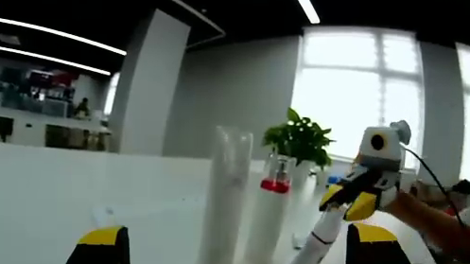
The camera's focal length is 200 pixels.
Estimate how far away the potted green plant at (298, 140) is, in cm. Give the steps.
Actual size: about 30.2 cm
Edges: (285, 122), (321, 169)
Size in the image = sqrt((321 - 285)^2 + (169 - 122)^2) = 59 px
Distance from the camera = focal length * actual size / size in the image = 200 * 30.2 / 59 = 102.4 cm
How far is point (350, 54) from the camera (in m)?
2.04
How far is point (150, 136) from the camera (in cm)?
258.6
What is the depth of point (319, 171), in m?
0.94
